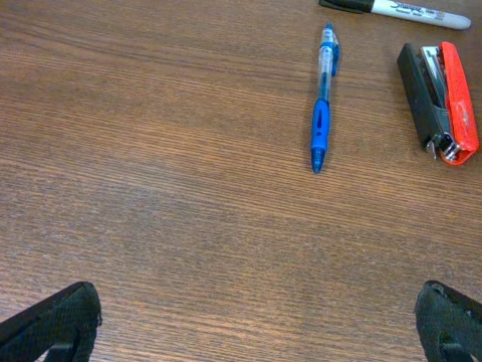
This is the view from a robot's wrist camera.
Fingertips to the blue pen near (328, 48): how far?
219 millimetres
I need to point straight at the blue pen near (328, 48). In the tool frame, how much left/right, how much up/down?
53 millimetres right and 53 millimetres up
